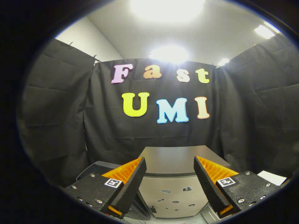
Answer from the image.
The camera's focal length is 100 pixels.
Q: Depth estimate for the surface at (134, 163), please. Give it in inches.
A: 5.1 inches.
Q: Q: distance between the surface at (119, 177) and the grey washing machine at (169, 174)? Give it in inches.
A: 10.2 inches.
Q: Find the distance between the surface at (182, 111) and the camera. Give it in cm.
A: 109.5 centimeters.
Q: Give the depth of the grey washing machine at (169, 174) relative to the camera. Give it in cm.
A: 27.4 centimeters.
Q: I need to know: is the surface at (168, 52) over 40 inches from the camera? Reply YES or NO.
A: YES.
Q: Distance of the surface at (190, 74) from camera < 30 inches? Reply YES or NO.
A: NO.
